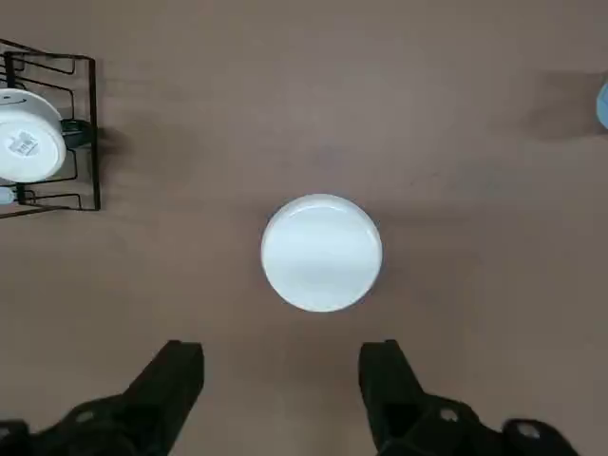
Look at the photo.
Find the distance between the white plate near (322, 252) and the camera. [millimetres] Roughly 528 mm.
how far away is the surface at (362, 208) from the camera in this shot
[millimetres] Roughly 540 mm.
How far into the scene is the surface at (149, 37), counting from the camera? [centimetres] Roughly 52.1 cm.
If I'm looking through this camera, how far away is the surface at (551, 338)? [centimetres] Roughly 55.5 cm.
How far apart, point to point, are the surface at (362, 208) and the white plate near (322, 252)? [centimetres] Roughly 8.7 cm.
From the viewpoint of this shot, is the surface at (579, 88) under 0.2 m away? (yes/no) No.
